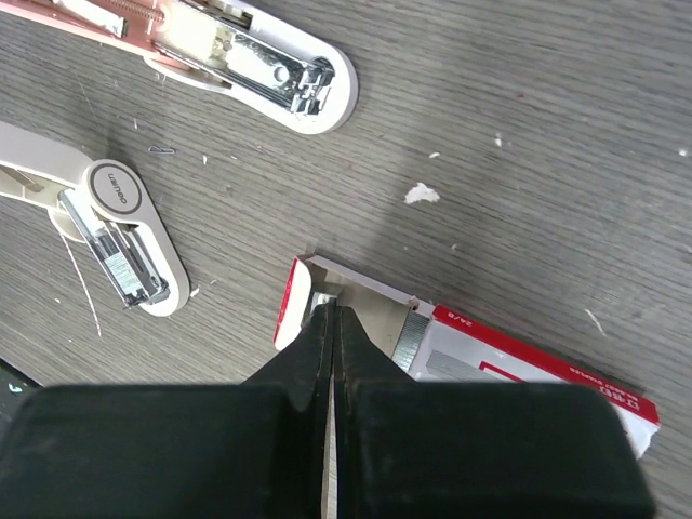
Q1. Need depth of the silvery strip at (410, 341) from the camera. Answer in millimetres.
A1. Somewhere near 141mm.

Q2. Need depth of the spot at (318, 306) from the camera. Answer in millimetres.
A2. Somewhere near 145mm.

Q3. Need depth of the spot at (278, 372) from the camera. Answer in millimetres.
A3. Somewhere near 87mm.

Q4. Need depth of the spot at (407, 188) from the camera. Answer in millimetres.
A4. Somewhere near 136mm.

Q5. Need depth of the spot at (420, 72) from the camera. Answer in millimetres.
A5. Somewhere near 124mm.

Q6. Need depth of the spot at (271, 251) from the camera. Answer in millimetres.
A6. Somewhere near 162mm.

